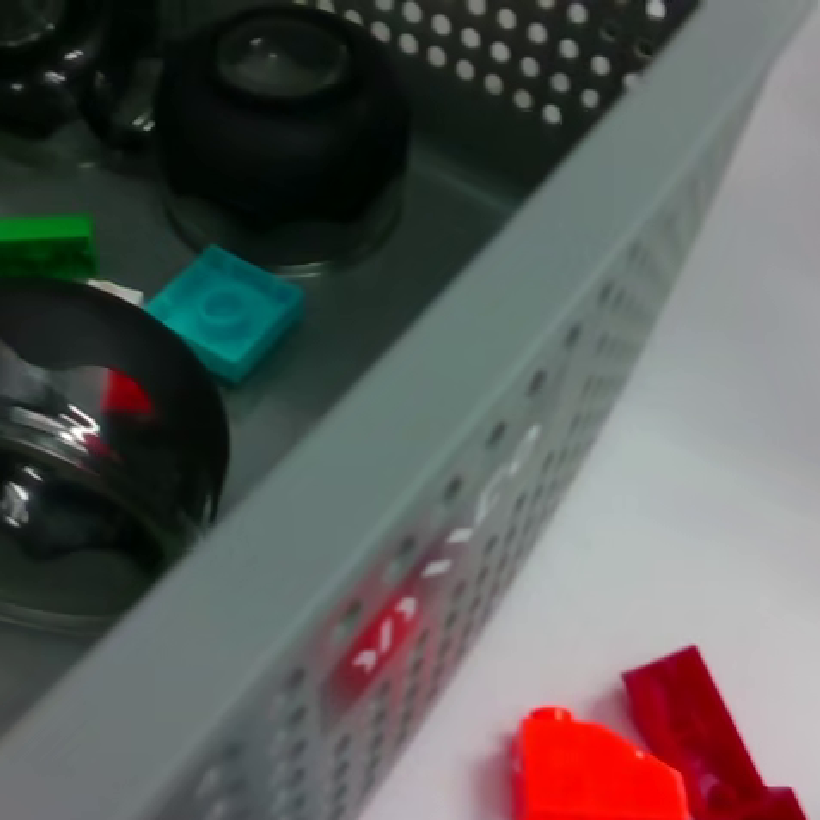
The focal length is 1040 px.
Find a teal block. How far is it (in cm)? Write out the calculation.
Location: (224, 312)
Edge pixels: (189, 266), (272, 346)
Span in the image = sqrt((272 - 189)^2 + (346 - 266)^2) = 115 px
True span ≈ 3.3 cm
Depth = focal length * true span / span in the image = 1040 * 3.3 / 115 = 29.8 cm
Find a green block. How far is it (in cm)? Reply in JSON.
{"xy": [33, 243], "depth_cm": 29.4}
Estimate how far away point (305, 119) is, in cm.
27.7
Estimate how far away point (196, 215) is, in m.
0.30
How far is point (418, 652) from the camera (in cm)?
15.9
